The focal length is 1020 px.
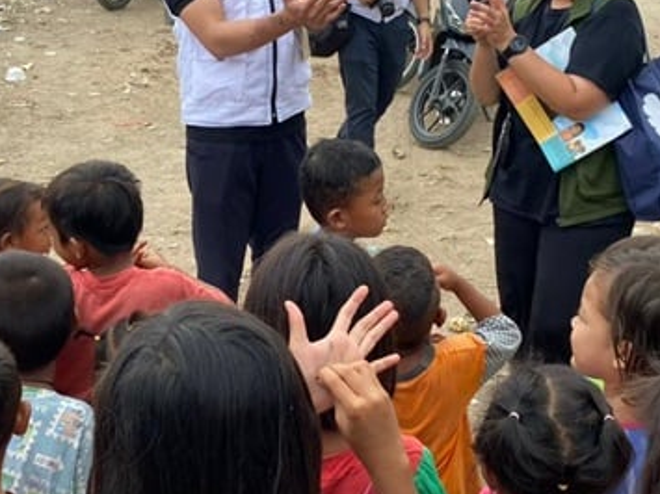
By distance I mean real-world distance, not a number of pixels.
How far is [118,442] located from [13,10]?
920 centimetres

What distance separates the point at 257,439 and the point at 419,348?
0.99m

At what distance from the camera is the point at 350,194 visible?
9.04ft

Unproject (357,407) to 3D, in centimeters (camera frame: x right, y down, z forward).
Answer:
(3, 20, 129)

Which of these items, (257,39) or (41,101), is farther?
(41,101)

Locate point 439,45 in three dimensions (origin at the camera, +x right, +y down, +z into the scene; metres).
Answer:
(0.65, -1.20, 6.04)

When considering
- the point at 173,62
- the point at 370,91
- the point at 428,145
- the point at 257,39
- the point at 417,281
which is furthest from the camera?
the point at 173,62

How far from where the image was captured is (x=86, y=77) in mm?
7498

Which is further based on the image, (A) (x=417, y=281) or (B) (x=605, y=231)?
(B) (x=605, y=231)

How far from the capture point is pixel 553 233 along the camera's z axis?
2930 millimetres

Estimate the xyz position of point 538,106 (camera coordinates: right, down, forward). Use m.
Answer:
(0.57, -0.39, 2.81)

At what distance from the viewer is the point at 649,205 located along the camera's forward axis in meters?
2.74

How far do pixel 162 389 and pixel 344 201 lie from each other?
173cm

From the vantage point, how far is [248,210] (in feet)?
10.3

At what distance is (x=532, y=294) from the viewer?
3.15 m

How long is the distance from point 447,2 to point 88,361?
4.36 m

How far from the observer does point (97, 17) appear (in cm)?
940

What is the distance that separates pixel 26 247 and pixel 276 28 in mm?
904

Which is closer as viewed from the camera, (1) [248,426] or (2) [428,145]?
(1) [248,426]

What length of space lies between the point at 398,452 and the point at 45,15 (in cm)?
885

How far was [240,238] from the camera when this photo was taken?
10.4 ft

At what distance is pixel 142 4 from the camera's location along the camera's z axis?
9978mm

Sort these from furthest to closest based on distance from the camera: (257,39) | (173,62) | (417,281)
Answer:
(173,62) > (257,39) > (417,281)
